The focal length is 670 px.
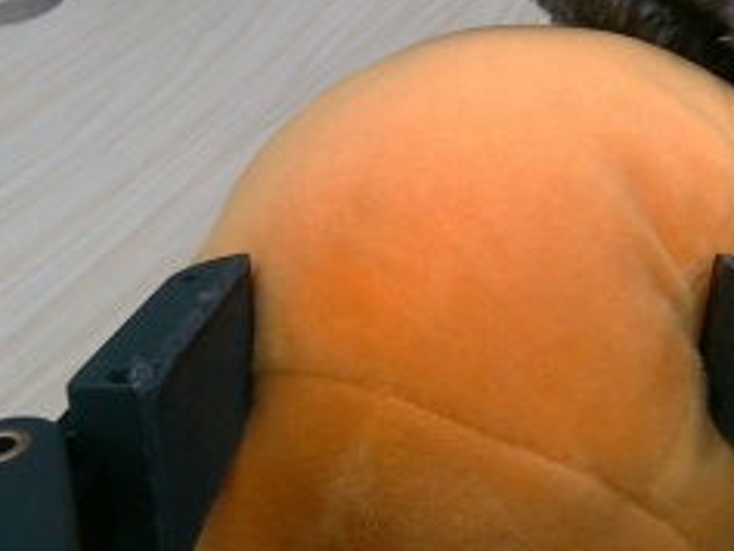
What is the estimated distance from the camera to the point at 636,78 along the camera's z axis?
0.09m

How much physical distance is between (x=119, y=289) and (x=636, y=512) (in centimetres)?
19.9

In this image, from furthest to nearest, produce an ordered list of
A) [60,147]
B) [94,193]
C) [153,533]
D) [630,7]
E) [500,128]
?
[60,147] > [94,193] > [630,7] > [500,128] > [153,533]

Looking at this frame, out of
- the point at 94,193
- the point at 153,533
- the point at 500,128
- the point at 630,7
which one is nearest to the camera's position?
the point at 153,533

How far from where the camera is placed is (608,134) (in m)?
0.09

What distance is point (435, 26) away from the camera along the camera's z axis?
0.33 meters

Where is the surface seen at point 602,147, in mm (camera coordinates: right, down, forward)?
(30, -17, 84)

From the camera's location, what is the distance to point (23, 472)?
58mm

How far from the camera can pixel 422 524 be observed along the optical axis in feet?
0.25

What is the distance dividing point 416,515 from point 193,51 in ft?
1.04

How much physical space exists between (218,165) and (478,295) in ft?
0.70

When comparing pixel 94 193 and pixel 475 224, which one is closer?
pixel 475 224

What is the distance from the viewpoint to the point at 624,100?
3.48 inches

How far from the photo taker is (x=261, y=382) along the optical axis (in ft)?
0.29

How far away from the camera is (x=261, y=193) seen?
0.10 m

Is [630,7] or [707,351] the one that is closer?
[707,351]

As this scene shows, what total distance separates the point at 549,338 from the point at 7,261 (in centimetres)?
23.4

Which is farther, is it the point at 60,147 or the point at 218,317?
the point at 60,147

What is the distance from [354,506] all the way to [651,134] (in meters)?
0.06

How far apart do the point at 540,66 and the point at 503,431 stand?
51mm

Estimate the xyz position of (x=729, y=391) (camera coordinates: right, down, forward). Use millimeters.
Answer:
(43, 14, 77)

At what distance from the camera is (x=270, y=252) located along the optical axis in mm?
93

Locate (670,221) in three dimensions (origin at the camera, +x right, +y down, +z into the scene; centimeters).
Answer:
(3.9, -0.7, 8.2)
